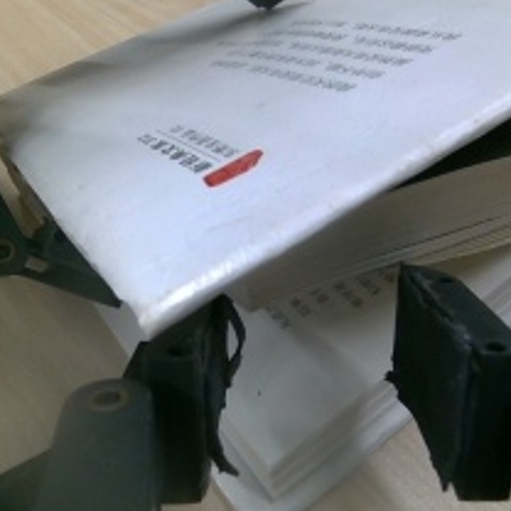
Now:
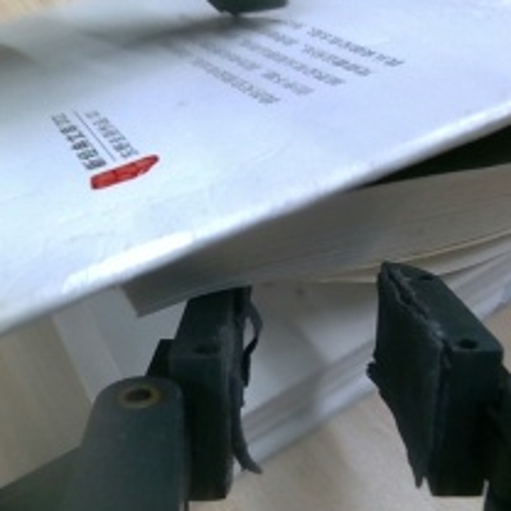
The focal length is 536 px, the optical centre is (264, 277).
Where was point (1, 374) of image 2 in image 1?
hidden
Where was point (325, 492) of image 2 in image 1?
hidden
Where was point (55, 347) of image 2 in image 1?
hidden
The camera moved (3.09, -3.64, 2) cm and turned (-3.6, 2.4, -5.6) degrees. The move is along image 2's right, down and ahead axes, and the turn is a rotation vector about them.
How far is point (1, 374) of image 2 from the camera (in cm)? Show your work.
In image 1: hidden, so can't triangulate
Depth ≈ 14.7 cm
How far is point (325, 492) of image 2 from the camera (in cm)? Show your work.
In image 1: hidden, so can't triangulate
Depth ≈ 13.5 cm
